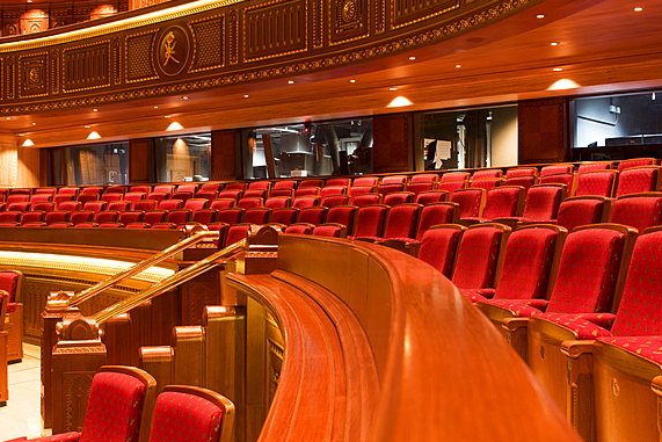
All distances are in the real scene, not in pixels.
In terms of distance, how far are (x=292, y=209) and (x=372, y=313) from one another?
3875 mm

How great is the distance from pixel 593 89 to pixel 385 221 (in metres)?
4.00

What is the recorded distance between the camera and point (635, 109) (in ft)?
24.5

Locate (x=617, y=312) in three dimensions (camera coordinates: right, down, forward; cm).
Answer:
(77, 25, 205)

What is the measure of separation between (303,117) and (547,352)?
25.5ft

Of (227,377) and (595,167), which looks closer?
(227,377)

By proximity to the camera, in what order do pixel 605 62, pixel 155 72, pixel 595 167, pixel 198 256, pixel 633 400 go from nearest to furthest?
pixel 633 400 → pixel 198 256 → pixel 595 167 → pixel 605 62 → pixel 155 72

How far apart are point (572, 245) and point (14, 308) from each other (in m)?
4.53

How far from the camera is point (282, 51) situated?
782 cm

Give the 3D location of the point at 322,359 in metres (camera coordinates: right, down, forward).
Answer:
(-0.02, 0.26, 1.44)

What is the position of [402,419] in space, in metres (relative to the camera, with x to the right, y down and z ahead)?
(0.04, 0.10, 0.38)

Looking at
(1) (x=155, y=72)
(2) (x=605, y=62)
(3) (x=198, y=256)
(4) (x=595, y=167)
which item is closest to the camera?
(3) (x=198, y=256)

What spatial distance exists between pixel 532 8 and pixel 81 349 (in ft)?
12.4

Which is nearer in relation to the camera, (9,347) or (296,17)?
(9,347)

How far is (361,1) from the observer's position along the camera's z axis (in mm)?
7046

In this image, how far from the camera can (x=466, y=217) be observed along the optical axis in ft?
16.3

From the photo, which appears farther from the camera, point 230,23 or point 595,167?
point 230,23

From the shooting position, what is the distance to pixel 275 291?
2.48 meters

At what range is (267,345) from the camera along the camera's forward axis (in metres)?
2.77

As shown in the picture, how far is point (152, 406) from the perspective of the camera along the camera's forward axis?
7.16 ft

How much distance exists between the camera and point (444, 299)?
89cm

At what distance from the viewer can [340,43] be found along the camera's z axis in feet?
23.7

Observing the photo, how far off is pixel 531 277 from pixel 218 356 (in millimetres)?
1257
